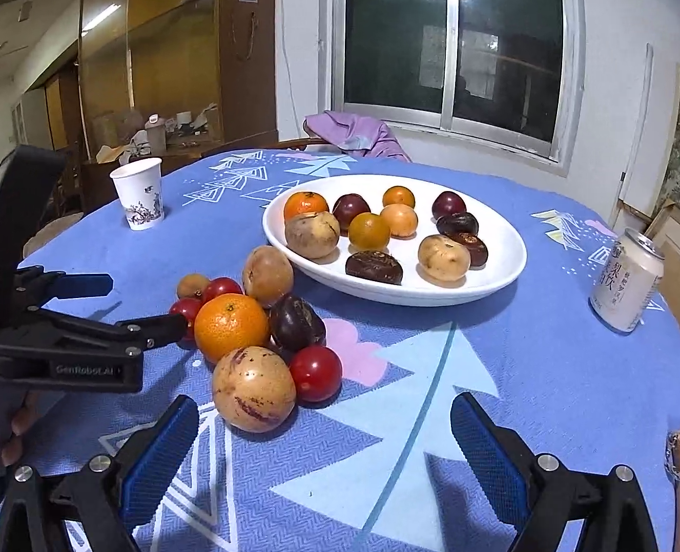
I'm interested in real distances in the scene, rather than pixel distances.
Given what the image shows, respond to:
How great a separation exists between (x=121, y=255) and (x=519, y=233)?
19.58 inches

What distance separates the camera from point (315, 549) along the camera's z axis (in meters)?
0.10

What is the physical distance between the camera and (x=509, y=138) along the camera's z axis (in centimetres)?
120.4

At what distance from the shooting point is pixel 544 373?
0.19 m

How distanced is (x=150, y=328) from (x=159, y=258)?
0.18 meters

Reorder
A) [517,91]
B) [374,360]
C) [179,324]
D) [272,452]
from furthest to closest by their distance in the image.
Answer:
[517,91]
[374,360]
[179,324]
[272,452]

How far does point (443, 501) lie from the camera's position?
0.12 metres

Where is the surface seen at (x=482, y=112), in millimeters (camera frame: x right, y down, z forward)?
(654, -764, 1210)

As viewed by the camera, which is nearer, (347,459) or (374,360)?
(347,459)

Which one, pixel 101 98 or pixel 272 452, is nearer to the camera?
pixel 272 452

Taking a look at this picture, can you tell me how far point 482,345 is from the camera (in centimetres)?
20.9

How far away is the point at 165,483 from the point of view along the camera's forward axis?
70mm

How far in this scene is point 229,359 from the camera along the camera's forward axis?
0.474 feet

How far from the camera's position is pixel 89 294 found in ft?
0.63

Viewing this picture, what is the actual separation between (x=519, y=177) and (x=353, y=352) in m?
1.35

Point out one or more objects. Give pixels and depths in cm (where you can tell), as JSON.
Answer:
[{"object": "speckled yellow fruit", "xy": [254, 388], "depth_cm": 13.5}, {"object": "paper cup", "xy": [139, 192], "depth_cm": 33.0}, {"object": "drink can", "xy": [626, 282]}, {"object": "dark fruit", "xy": [297, 321], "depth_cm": 17.9}, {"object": "white oval plate", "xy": [503, 267]}]

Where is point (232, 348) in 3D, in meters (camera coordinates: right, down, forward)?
(-0.060, 0.040, 0.166)

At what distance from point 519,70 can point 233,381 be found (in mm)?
1593
